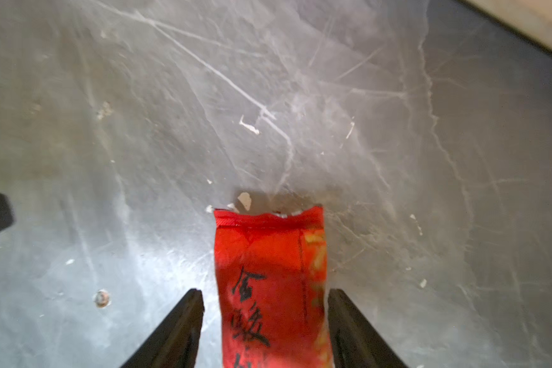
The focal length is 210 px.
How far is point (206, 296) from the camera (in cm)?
12.7
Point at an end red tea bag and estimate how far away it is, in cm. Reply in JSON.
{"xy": [270, 251], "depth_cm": 10.2}
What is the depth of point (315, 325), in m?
0.097
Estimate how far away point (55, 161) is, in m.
0.130
